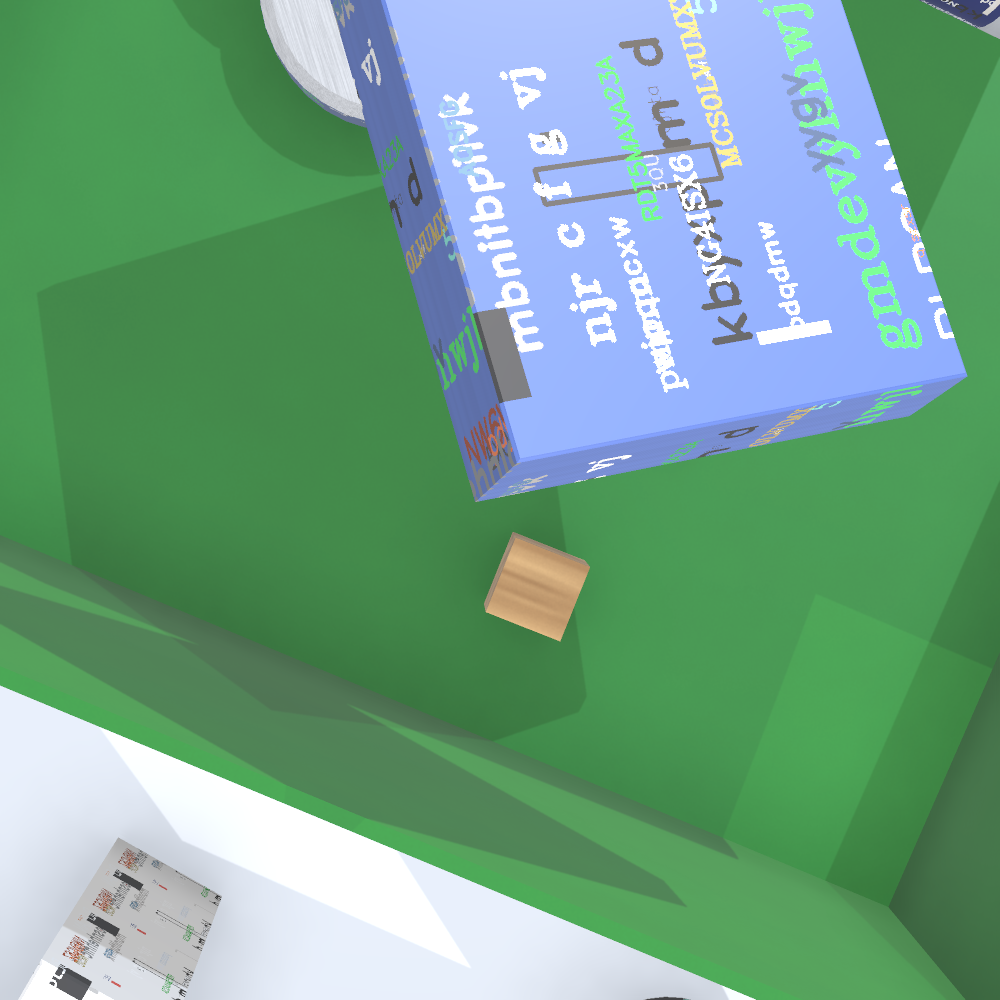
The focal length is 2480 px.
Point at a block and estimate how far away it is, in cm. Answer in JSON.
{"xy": [536, 586], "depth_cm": 79.3}
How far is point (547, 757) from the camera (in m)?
0.82
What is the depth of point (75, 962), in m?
0.67
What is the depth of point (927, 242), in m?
0.82
